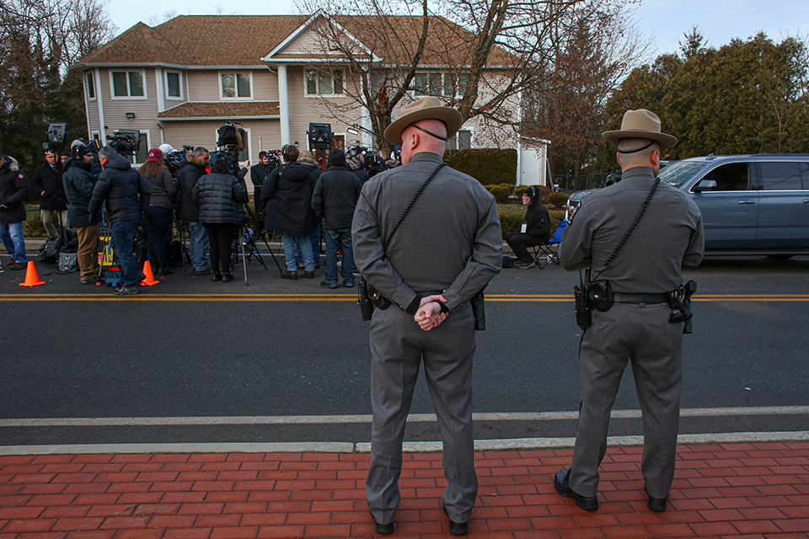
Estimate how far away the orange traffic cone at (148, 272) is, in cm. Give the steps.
Edge pixels: (147, 260), (147, 286)
True span ~ 38.7 cm
Apparent span = 286 - 260 = 26 px
Focal length ~ 580 px
Distance = focal length * true span / apparent span = 580 * 38.7 / 26 = 863.3 cm
